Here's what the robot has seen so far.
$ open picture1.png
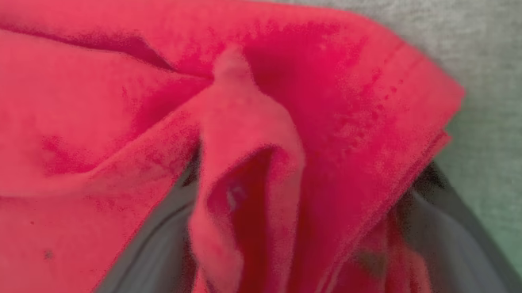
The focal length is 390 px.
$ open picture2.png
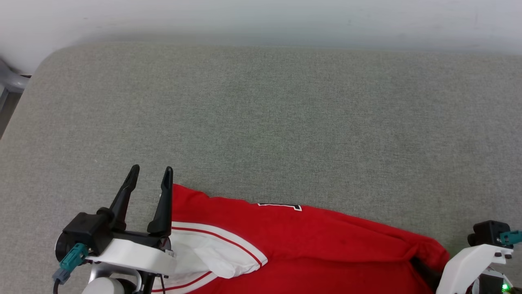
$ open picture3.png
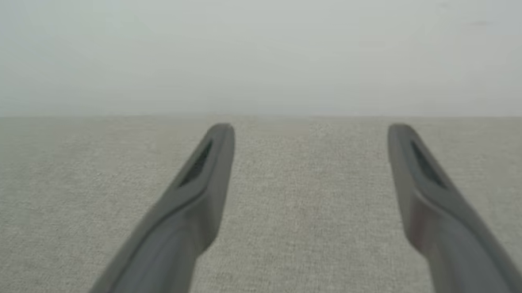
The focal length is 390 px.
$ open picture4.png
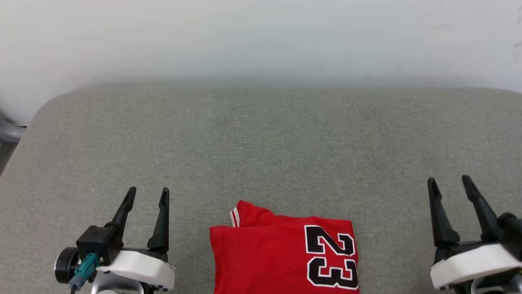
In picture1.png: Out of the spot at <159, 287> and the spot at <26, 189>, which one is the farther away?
the spot at <26, 189>
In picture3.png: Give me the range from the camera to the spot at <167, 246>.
about 0.075m
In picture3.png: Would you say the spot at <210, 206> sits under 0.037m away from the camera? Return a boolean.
false
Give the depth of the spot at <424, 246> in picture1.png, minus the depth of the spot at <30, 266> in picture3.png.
-0.249m
